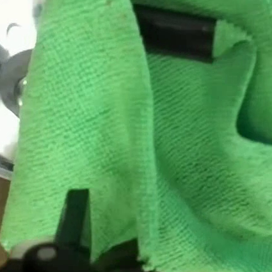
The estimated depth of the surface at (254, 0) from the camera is 6.0 inches.
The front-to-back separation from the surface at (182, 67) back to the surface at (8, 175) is 1.9 inches.
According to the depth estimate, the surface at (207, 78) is 6.7 inches from the camera.
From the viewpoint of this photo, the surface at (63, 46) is 6.4 inches away.
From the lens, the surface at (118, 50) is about 6.2 inches away.
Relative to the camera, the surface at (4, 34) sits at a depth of 7.9 inches.
